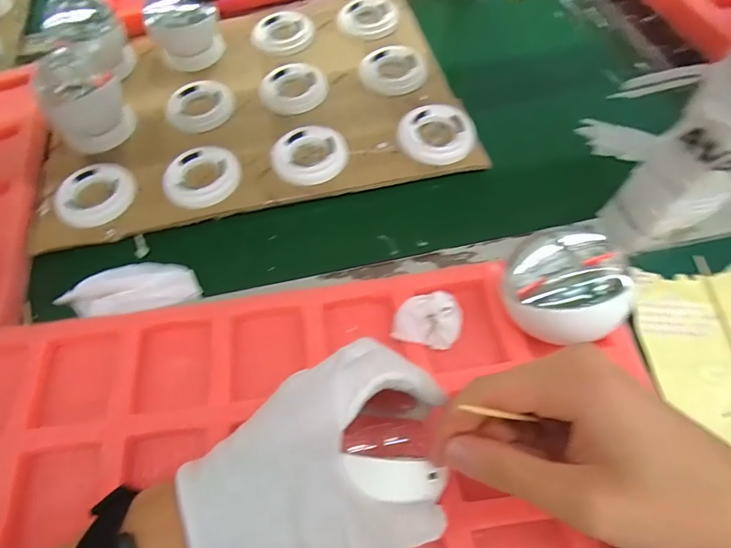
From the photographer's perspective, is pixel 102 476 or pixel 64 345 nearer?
pixel 102 476

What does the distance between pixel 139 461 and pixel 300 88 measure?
0.386 m

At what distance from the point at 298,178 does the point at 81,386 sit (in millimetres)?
250

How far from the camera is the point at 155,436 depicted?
0.284m

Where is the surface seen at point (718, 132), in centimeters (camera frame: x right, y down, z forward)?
(21.2, -8.6, 28.5)

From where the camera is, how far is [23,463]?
0.270m

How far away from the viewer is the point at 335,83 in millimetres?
475

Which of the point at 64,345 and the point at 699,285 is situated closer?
the point at 64,345

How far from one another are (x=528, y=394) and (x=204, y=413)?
205mm

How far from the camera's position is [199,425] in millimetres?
286

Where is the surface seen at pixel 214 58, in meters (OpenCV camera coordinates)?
(-0.182, -0.259, 0.514)

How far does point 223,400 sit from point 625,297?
27.0 centimetres

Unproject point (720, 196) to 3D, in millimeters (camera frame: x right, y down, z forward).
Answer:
(243, -54, 324)

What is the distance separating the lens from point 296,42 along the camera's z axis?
1.695 ft

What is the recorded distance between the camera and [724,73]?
275 mm

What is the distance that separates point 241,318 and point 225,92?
0.277m

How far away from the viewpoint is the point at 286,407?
231 millimetres

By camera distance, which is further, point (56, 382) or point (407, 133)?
point (407, 133)

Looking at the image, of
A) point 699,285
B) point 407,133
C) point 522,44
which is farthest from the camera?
point 522,44

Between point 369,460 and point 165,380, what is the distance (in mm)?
164

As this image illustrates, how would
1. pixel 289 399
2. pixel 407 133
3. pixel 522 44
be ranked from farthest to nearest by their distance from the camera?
1. pixel 522 44
2. pixel 407 133
3. pixel 289 399

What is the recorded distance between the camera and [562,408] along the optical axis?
19.3 cm

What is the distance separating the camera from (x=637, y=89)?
1.024 feet
